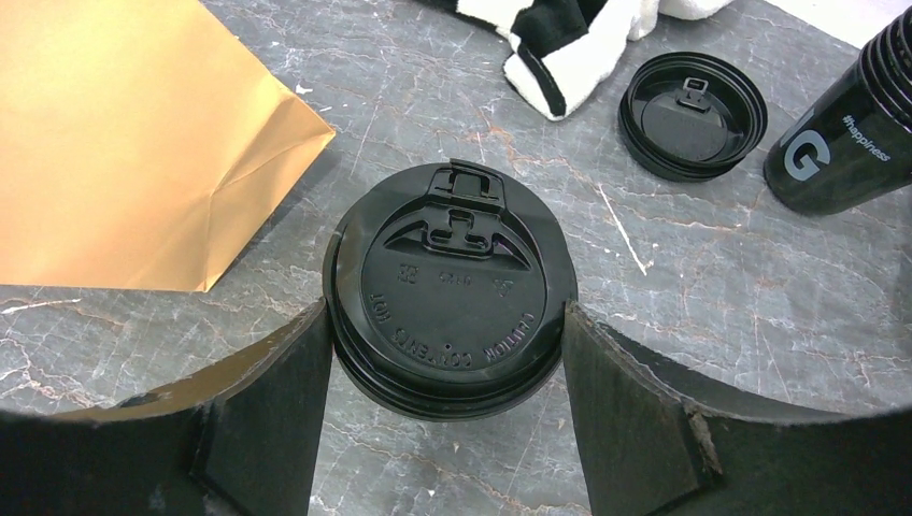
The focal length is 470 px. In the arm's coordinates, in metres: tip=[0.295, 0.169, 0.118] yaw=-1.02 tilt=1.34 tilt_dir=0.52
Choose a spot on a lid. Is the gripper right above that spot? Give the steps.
Lid: pixel (451, 276)
Going straight down, the gripper lands at: (448, 311)
Error right in the image ≈ -0.001 m
Error up in the image ≈ 0.009 m
Image right, in the arm's axes = (cos(yaw), sin(yaw)) = (cos(-1.02), sin(-1.02)) = (0.523, -0.852)
Image up, in the arm's axes = (-sin(yaw), cos(yaw)) = (0.852, 0.523)
Move = error right × image right + error up × image up = -0.001 × (0.523, -0.852) + 0.009 × (0.852, 0.523) = (0.007, 0.006) m
New position = tip + move = (0.295, 0.169) + (0.007, 0.006) = (0.302, 0.175) m
Length of the move = √(0.007² + 0.006²) = 0.009 m
Lined up (within 0.02 m)? 0.009 < 0.02, so yes
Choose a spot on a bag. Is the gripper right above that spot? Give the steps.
Bag: pixel (162, 142)
Going straight down, the gripper lands at: (448, 311)
Error right in the image ≈ -0.107 m
Error up in the image ≈ 0.063 m
Image right, in the arm's axes = (cos(yaw), sin(yaw)) = (cos(-1.02), sin(-1.02)) = (0.523, -0.852)
Image up, in the arm's axes = (-sin(yaw), cos(yaw)) = (0.852, 0.523)
Move = error right × image right + error up × image up = -0.107 × (0.523, -0.852) + 0.063 × (0.852, 0.523) = (-0.002, 0.124) m
New position = tip + move = (0.295, 0.169) + (-0.002, 0.124) = (0.293, 0.293) m
Length of the move = √((-0.002)² + 0.124²) = 0.124 m
Lined up (within 0.02 m)? 0.124 ≥ 0.02, so no
